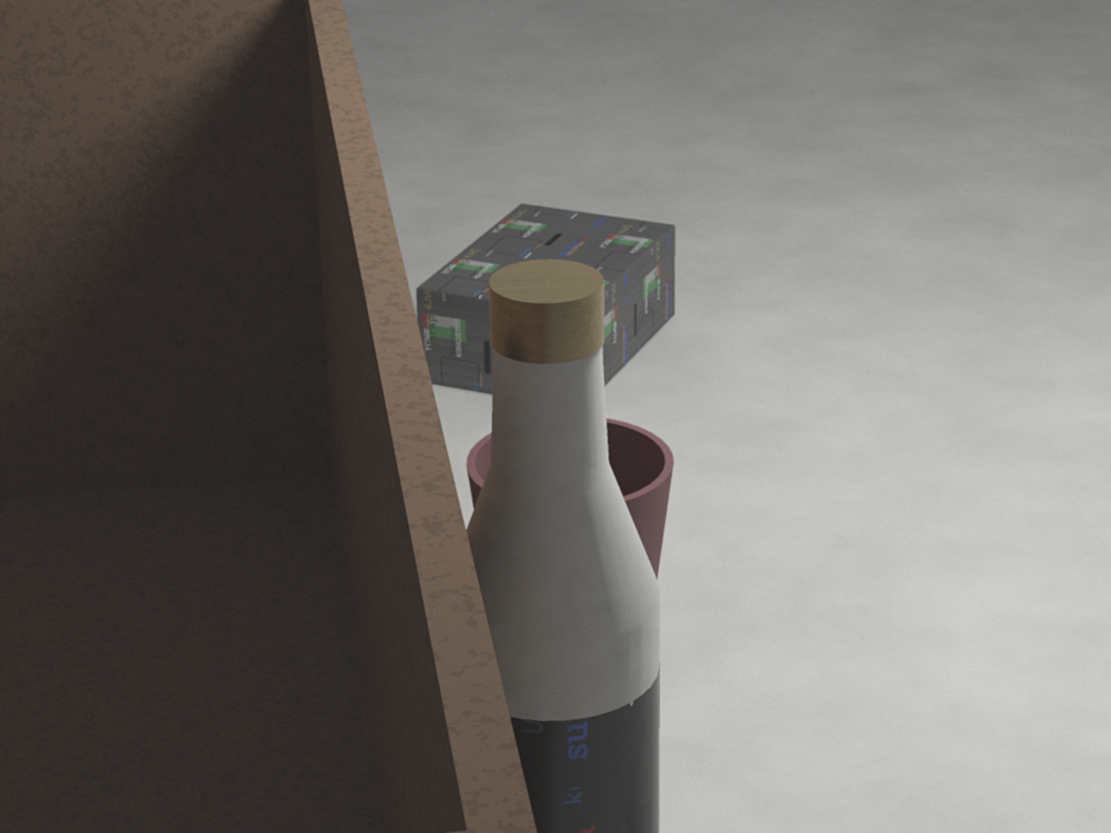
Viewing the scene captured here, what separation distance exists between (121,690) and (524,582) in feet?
0.942

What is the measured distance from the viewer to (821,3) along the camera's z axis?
1.689m

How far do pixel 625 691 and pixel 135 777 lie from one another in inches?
9.54

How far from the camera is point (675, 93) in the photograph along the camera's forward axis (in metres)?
1.515

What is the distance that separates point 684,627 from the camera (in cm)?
93.6

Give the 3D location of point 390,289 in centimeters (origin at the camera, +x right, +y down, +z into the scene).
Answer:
(-4.5, -3.4, 66.8)

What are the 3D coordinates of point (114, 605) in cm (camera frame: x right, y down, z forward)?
(-17.0, 7.3, 95.1)

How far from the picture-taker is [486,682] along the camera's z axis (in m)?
0.486

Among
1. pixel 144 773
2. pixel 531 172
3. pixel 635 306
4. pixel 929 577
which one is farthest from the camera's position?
pixel 531 172

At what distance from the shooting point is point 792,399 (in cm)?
111.7

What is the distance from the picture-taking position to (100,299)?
1.000 meters

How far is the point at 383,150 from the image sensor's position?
143.0cm

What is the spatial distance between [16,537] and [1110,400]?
1.590ft

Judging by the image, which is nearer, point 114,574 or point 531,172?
point 114,574

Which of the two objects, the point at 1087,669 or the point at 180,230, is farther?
the point at 180,230

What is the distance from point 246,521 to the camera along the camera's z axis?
1.012 metres

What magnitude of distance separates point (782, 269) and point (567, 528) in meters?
0.622

